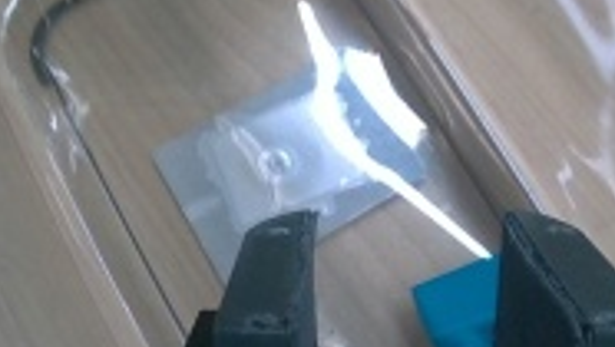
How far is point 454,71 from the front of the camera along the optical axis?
0.23 meters

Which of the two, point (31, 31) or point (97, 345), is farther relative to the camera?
point (31, 31)

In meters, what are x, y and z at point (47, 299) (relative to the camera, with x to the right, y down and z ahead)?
(-0.077, 0.038, 0.217)

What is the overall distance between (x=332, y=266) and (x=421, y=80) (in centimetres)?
6.6

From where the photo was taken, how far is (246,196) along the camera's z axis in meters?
0.22

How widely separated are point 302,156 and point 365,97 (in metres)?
0.03

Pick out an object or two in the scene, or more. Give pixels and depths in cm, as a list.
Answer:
- blue block (457, 312): 19.0 cm

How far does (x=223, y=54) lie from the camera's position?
237 millimetres

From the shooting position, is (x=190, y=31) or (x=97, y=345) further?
(x=190, y=31)

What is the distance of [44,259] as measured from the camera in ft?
0.72

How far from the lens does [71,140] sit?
0.23 metres

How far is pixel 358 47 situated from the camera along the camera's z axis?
0.771ft

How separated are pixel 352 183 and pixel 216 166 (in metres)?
0.04

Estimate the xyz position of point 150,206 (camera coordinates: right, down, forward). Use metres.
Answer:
(-0.048, 0.010, 0.223)

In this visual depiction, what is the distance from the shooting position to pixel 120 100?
23.4 centimetres

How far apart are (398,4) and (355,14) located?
0.57 inches

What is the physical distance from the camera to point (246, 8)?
0.24 m
